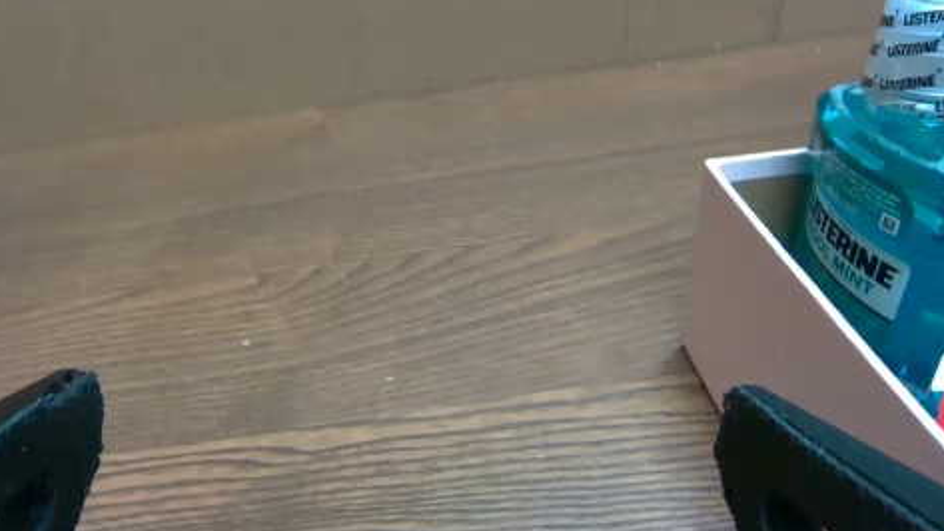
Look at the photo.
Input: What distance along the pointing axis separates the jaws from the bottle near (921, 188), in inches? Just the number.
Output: 3.9
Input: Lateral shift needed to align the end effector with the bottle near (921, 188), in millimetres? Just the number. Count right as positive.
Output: +153
